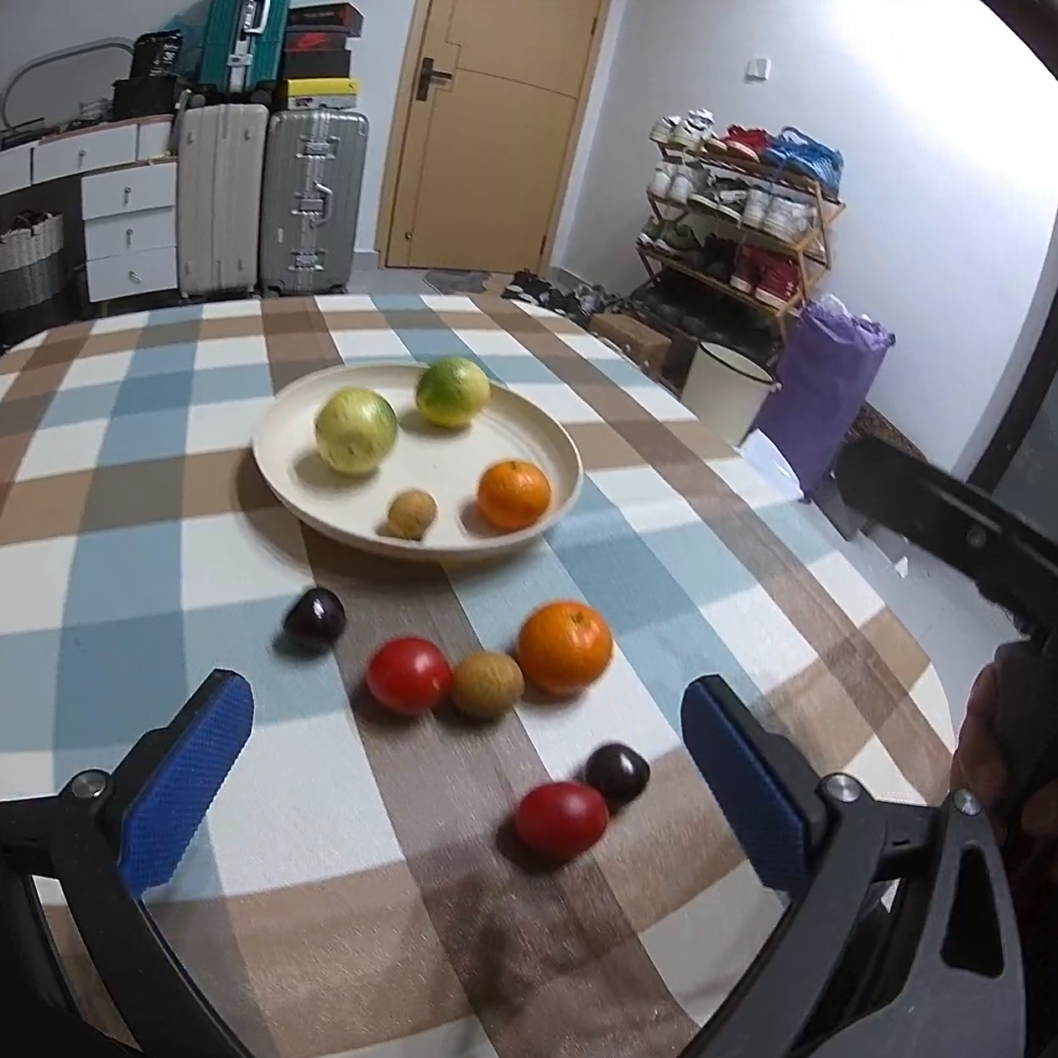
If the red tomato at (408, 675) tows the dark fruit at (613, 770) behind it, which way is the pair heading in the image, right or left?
left
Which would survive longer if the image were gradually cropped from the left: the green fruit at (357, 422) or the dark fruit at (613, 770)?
the dark fruit
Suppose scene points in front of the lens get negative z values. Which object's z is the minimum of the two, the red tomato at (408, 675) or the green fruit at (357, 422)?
the green fruit
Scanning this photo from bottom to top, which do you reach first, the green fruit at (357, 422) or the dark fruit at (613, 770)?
the dark fruit
